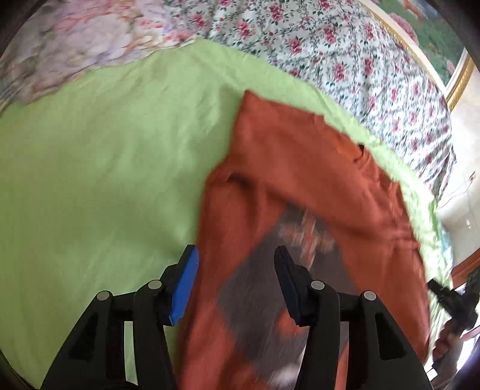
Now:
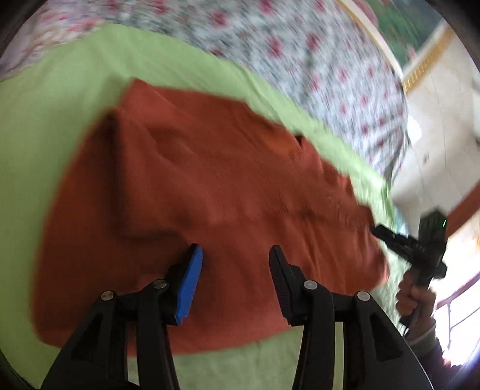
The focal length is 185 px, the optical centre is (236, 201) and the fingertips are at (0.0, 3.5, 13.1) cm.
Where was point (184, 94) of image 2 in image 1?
[281, 106]
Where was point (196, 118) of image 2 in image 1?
[289, 124]
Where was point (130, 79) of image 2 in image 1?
[240, 89]
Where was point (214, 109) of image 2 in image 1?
[301, 119]
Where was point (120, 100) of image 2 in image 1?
[237, 104]
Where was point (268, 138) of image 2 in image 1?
[338, 144]
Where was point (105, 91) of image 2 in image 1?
[222, 96]
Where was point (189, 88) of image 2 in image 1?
[281, 102]
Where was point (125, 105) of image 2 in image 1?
[242, 108]
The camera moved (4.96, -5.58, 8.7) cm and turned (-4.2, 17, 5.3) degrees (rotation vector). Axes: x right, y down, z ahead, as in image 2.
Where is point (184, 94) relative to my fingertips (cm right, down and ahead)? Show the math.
Match in image 1: (281, 106)
Lens distortion: too large to triangulate
Depth by eye ≈ 22.6 cm
Right of the camera ≈ -7.4 cm
Down from the camera ≈ -15.3 cm
Offset = (right, down, depth) - fingertips = (-7.4, -15.3, 22.6) - (0.0, 3.5, 13.1) = (-7.4, -18.8, 9.5) cm
Would closing now pinch that exact spot? no
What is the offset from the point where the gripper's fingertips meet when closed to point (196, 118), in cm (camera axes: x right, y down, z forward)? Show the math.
Match in image 1: (289, 124)
Lens distortion: too large to triangulate
Depth by eye ≈ 21.3 cm
Right of the camera ≈ -5.1 cm
Down from the camera ≈ -10.5 cm
Offset = (right, down, depth) - fingertips = (-5.1, -10.5, 21.3) - (0.0, 3.5, 13.1) = (-5.1, -14.0, 8.2) cm
Would closing now pinch that exact spot? no
